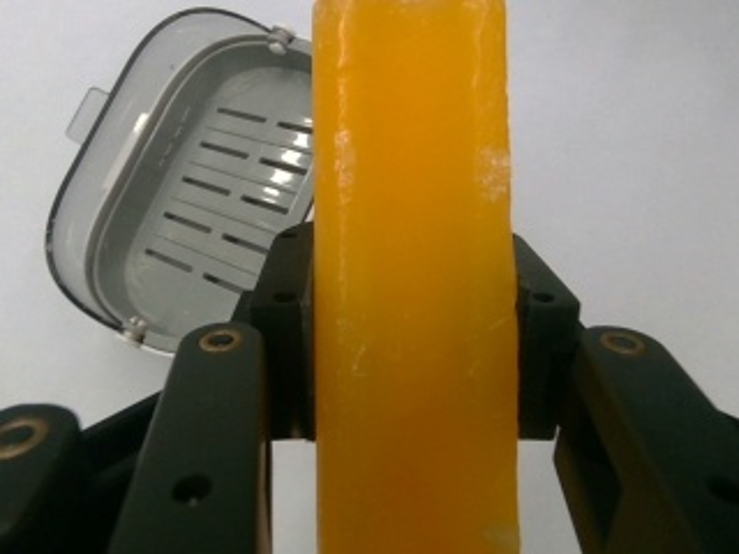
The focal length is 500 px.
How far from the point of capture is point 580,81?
23.1 centimetres

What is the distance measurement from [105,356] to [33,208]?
81 mm

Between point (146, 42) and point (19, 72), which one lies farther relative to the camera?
point (19, 72)

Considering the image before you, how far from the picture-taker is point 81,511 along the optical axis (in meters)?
0.061

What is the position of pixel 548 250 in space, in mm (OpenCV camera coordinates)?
(77, -11, 217)

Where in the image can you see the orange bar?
(414, 231)

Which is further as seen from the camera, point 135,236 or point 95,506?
point 135,236

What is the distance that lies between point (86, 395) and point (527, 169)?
218 millimetres

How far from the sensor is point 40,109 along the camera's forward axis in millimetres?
242

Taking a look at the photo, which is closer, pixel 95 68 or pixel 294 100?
pixel 294 100

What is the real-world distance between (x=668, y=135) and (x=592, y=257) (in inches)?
2.66

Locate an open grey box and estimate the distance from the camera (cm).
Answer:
[183,197], 20.1 cm

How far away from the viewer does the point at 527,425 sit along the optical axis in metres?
0.085

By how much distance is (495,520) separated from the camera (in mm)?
78

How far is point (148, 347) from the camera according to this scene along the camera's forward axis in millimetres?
170

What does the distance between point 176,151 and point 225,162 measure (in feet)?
0.078

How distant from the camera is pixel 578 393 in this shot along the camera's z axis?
7.7 cm

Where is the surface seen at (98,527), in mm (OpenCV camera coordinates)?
(-34, 32, 62)

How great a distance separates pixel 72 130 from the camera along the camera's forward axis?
0.165 m
